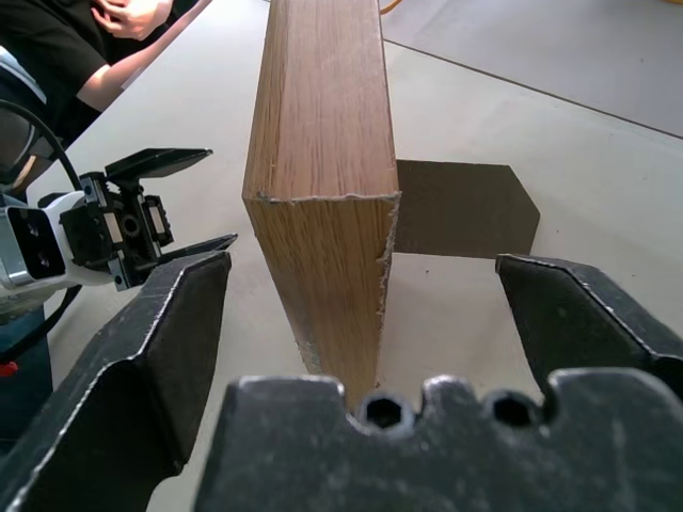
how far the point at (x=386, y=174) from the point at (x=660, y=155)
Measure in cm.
21.6 cm.

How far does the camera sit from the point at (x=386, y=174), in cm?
9.5 cm.

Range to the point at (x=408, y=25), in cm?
38.8 cm.

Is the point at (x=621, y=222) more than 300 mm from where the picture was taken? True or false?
False.

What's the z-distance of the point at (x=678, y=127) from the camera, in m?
0.231 m.

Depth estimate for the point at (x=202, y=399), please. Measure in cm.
7.8 cm.

